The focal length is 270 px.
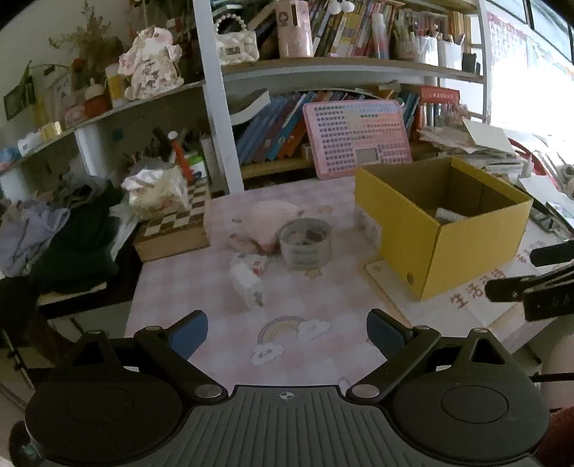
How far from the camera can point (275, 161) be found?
73.6 cm

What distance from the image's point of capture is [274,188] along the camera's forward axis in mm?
670

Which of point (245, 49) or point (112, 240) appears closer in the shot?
point (112, 240)

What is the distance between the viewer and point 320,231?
41.5 cm

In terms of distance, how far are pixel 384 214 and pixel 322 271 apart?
12.5 centimetres

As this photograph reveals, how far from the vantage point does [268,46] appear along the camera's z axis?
55.2 cm

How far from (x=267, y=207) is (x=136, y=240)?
260 millimetres

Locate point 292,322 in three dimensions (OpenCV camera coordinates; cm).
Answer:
(0.5, 9.3, 32.5)

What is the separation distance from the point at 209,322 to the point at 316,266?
0.176 meters

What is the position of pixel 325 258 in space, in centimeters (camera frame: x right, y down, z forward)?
(5.5, 1.5, 40.2)

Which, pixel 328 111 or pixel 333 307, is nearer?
pixel 333 307

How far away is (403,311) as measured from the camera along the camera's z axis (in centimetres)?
31.5

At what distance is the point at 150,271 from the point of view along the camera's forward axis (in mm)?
444

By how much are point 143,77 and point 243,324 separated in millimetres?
569

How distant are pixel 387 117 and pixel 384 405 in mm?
813

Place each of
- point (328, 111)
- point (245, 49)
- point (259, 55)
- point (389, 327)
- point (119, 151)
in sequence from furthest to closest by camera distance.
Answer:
point (119, 151) > point (328, 111) > point (259, 55) > point (245, 49) > point (389, 327)

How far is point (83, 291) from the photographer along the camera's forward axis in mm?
387

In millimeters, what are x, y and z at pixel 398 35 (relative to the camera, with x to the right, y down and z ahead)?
(334, -649, 578)

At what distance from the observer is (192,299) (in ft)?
1.233

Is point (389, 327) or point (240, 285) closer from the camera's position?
point (389, 327)

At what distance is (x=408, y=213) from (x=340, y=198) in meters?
0.289

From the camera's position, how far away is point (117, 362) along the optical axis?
6.4 cm

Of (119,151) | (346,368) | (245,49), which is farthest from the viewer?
(119,151)
